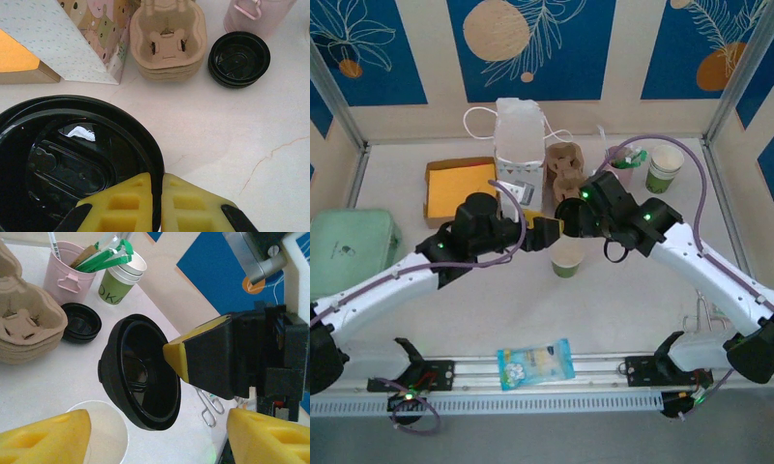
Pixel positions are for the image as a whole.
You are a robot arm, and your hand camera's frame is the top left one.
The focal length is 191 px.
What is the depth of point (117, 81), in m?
0.344
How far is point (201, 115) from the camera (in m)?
0.326
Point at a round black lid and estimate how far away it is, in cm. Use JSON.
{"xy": [72, 159], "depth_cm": 10.8}
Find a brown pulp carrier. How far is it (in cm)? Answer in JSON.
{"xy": [167, 41], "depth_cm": 30.7}
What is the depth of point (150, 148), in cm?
8.7
